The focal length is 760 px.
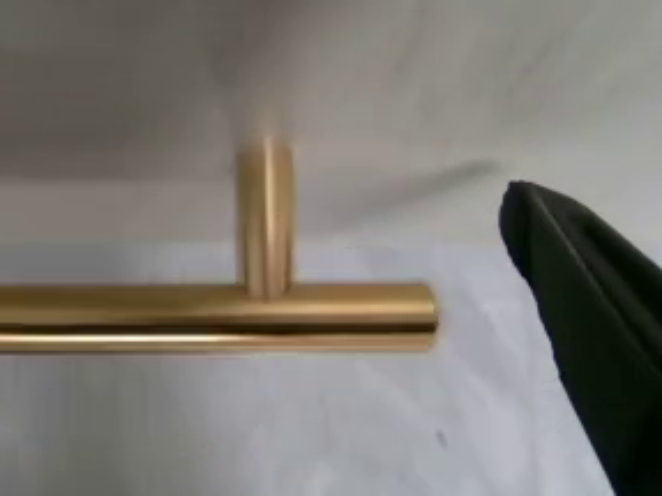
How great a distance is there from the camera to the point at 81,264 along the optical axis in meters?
0.476

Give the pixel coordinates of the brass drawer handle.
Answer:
(123,314)

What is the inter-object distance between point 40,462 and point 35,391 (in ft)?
0.163

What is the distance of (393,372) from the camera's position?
1.863ft

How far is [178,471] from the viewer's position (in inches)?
20.68

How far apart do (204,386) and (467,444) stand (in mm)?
191

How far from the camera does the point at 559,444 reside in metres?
0.589

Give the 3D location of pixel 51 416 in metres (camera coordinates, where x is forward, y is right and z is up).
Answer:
(0.508, -0.195, -0.119)

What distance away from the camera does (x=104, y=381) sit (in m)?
0.519

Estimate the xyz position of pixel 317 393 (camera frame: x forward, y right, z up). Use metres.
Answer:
(0.554, -0.013, -0.103)

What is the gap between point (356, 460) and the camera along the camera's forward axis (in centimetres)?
55.5

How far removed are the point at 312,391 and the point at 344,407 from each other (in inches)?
1.01

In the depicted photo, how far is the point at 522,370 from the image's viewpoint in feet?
1.938

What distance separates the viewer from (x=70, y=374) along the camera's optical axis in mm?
513

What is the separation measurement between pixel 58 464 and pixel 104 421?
0.044 meters
